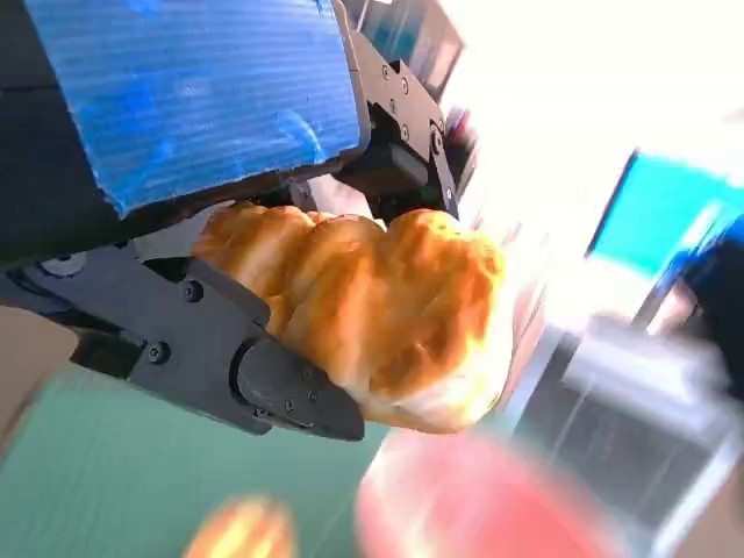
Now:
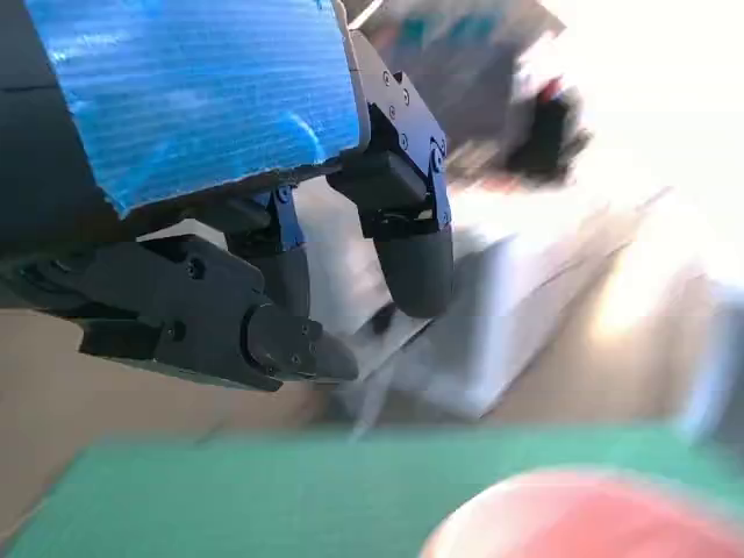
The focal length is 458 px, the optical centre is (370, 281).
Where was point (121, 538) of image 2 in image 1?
[89, 476]
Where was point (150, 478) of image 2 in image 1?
[103, 430]
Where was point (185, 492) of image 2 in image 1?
[137, 445]
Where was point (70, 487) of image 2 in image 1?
[29, 431]
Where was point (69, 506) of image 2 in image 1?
[33, 446]
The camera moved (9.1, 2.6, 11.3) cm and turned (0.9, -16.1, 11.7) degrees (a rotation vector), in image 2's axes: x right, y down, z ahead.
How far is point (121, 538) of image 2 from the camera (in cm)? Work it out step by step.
Match in image 1: (89, 476)
Lens distortion: small
Without the rotation = (89, 476) rotated by (-0.9, 16.1, -11.7) degrees = (281, 499)
Parallax in x = 281 − 121 = 160 px
Pixels from centre = 281 − 370 = -89 px
Depth = (focal length × move right − pixels from centre × move ahead) ÷ parallax = (458 × 9.1 − (-89) × 11.3) ÷ 160 = (4167.8 − (-1005.7)) ÷ 160 = 5173.5 ÷ 160 = 32.3 cm
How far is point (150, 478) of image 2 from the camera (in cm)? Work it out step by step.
Match in image 1: (103, 430)
Lens distortion: small
Without the rotation = (103, 430) rotated by (-0.9, 16.1, -11.7) degrees = (284, 456)
Parallax in x = 284 − 150 = 134 px
Pixels from centre = 284 − 370 = -86 px
Depth = (focal length × move right − pixels from centre × move ahead) ÷ parallax = (458 × 9.1 − (-86) × 11.3) ÷ 134 = (4167.8 − (-971.8)) ÷ 134 = 5139.6 ÷ 134 = 38.4 cm
